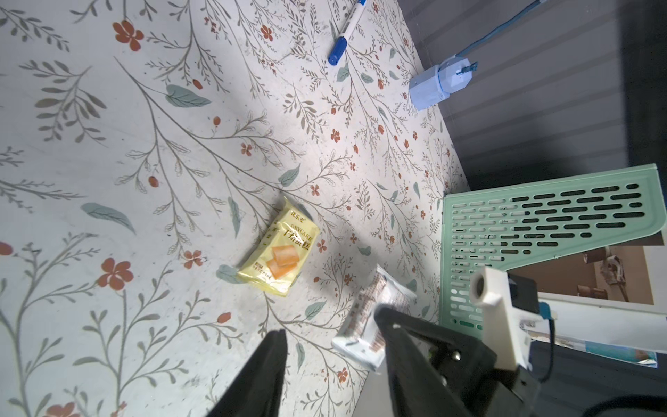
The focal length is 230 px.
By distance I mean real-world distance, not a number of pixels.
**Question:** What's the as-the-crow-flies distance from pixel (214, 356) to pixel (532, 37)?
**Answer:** About 648 millimetres

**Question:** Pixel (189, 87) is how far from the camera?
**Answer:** About 199 millimetres

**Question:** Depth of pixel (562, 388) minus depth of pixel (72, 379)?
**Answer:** About 505 millimetres

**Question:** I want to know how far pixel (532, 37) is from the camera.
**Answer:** About 418 millimetres

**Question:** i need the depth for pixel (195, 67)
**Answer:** About 203 millimetres

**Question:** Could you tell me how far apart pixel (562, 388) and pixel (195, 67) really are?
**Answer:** About 1053 millimetres

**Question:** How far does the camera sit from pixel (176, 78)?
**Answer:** About 193 millimetres

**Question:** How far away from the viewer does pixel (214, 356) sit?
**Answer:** About 193 millimetres

